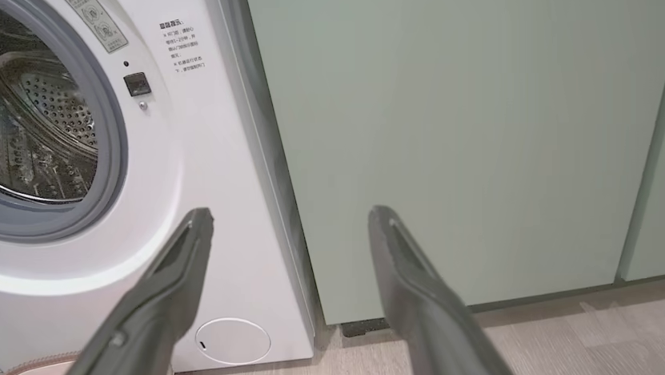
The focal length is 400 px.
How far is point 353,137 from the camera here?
1.453ft

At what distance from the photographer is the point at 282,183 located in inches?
19.13

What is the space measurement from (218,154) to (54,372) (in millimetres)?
433

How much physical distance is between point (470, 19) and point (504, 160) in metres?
0.169

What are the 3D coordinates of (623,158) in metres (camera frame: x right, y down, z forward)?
(0.341, -0.034, 0.493)

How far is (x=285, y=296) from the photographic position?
0.544 m

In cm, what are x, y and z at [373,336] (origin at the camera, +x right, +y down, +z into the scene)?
(6.8, 25.4, 67.8)

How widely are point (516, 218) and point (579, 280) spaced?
0.539 feet

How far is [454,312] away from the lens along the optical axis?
0.074 meters

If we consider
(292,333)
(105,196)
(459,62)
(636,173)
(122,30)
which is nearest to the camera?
(122,30)

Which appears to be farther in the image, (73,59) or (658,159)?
(658,159)

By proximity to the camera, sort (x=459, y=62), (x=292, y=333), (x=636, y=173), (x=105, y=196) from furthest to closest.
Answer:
1. (x=292, y=333)
2. (x=636, y=173)
3. (x=105, y=196)
4. (x=459, y=62)

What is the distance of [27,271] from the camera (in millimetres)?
512

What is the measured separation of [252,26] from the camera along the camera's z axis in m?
0.393

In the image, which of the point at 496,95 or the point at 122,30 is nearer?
the point at 122,30

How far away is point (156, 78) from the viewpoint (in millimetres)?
393

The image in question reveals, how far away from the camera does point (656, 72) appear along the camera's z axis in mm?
443

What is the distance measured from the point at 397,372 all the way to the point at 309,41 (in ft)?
1.656

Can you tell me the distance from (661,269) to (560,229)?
0.625 ft

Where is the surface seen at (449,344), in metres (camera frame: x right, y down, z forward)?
(0.019, 0.026, 0.067)

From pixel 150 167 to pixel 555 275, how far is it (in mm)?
563

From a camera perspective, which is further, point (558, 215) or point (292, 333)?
point (292, 333)

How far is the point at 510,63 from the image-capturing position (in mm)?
420
